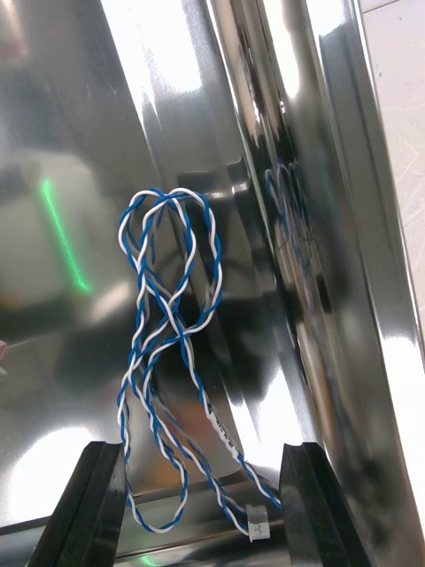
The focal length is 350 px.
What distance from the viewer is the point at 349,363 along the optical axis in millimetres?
110

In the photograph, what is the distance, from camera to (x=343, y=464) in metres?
0.131

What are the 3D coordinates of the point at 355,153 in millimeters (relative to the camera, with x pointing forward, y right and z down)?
(83, 36, -31)

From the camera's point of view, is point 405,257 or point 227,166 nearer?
point 405,257

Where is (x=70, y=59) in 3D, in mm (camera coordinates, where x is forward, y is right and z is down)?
(107, -42, -69)

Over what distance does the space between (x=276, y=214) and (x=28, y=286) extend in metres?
0.090

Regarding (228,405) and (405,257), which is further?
(228,405)

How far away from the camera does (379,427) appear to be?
107mm

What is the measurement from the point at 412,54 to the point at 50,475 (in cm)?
19.7

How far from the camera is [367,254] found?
88 millimetres

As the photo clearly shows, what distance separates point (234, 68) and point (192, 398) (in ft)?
0.367

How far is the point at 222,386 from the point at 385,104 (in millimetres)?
108

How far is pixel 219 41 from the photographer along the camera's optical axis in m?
0.104

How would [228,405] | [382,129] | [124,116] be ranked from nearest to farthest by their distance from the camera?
[382,129], [124,116], [228,405]

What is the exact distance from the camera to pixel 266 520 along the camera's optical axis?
0.464 feet

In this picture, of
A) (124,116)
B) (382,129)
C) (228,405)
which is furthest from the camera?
(228,405)

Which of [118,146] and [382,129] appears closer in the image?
[382,129]

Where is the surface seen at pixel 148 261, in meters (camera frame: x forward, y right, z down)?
(0.120, -0.019, -0.007)

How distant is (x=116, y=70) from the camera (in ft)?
0.353

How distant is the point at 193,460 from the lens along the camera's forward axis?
0.136m

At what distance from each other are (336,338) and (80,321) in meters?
0.088

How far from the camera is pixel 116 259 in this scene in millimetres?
121
